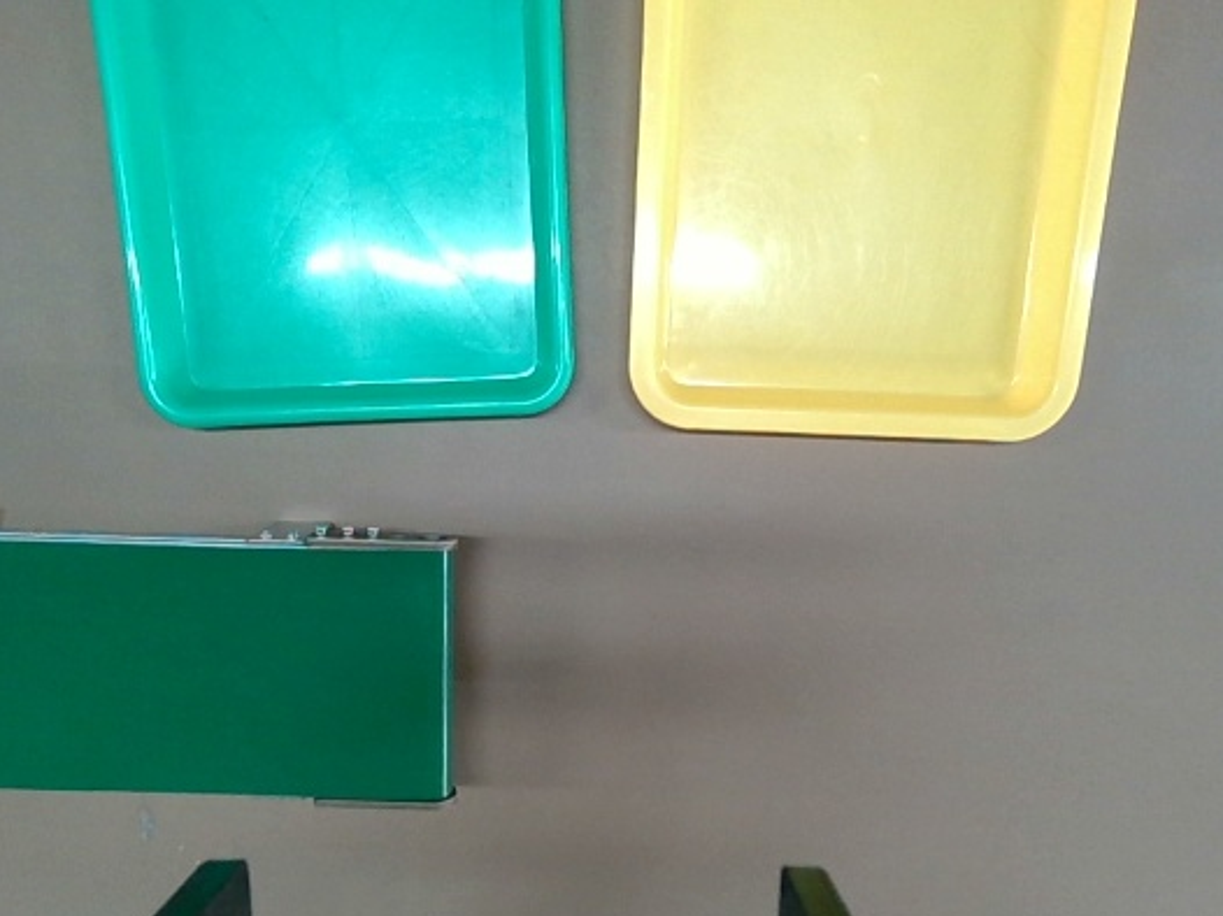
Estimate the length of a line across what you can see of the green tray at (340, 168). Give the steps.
Physical span ≈ 25.2 cm
Edges: (120, 215), (566, 198)
Apparent span = √((566 − 120)² + (215 − 198)²) = 446 px
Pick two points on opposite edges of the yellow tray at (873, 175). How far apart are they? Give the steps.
Physical span ≈ 26.5 cm
Edges: (637, 203), (1101, 222)
Apparent span = √((1101 − 637)² + (222 − 203)²) = 464 px
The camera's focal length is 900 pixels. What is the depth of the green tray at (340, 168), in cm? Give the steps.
Distance from the camera = focal length × physical span / apparent span = 900 × 25.2 / 446 = 50.9 cm
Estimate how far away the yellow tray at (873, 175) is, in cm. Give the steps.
Distance from the camera = focal length × physical span / apparent span = 900 × 26.5 / 464 = 51.4 cm
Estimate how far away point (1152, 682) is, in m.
0.590
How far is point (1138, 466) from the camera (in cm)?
56.0
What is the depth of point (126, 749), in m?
0.519
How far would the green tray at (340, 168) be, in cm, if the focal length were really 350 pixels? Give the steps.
Distance from the camera = focal length × physical span / apparent span = 350 × 25.2 / 446 = 19.8 cm
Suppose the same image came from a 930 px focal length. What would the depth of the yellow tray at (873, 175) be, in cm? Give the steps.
Distance from the camera = focal length × physical span / apparent span = 930 × 26.5 / 464 = 53.1 cm
